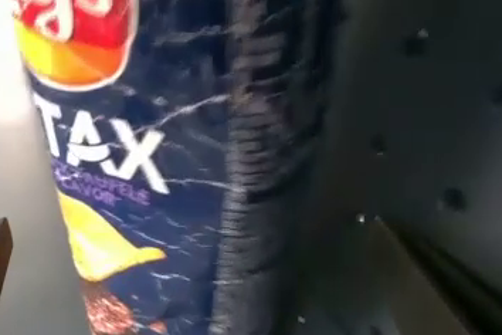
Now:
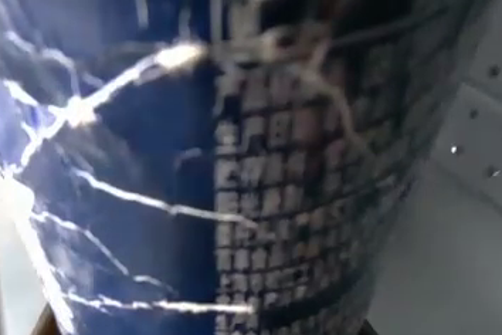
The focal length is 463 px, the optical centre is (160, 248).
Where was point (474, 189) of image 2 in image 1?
hidden
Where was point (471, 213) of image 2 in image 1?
hidden
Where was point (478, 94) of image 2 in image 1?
hidden
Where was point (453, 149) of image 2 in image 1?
hidden
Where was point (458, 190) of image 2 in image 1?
hidden
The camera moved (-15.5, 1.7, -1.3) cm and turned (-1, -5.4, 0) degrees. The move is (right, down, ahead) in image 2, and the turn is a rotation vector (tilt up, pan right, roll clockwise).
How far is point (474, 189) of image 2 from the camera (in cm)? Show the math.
Match in image 1: hidden, so can't triangulate
Depth by eye: about 26.5 cm
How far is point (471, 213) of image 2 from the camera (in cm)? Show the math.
Match in image 1: hidden, so can't triangulate
Depth by eye: about 26.4 cm
